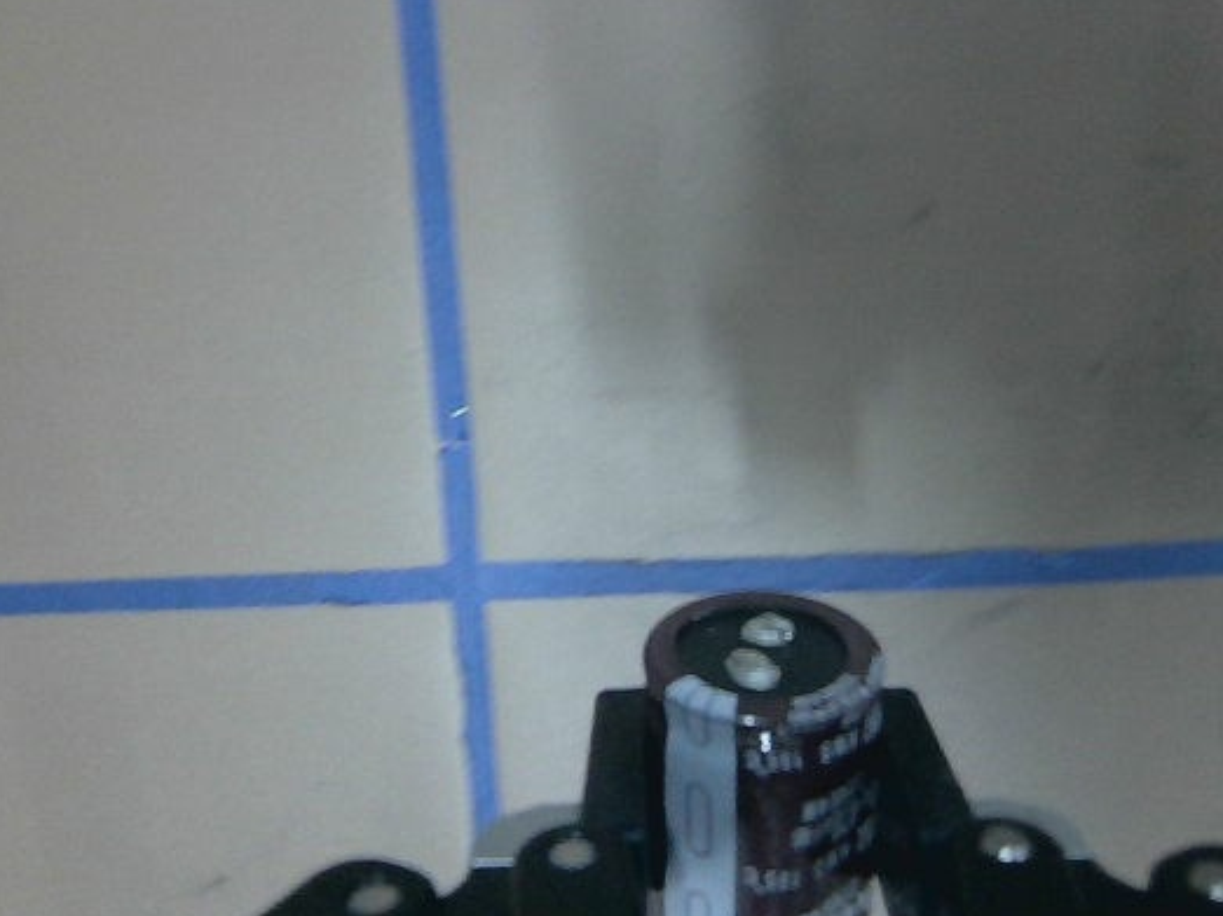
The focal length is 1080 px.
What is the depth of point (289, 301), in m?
0.297
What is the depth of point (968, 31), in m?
0.273
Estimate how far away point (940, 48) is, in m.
0.274
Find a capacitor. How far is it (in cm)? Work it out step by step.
Location: (764, 680)
Edges: (654, 759), (872, 759)
Apparent size = 872 − 654 = 218 px
Real size ≈ 2.7 cm
Depth = focal length × real size / apparent size = 1080 × 2.7 / 218 = 13.4 cm
